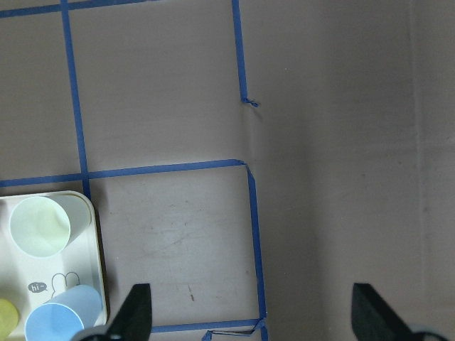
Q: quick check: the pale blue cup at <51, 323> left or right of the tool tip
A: left
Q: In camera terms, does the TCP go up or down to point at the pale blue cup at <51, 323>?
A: down
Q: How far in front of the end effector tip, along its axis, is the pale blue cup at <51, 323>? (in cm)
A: 27.3 centimetres
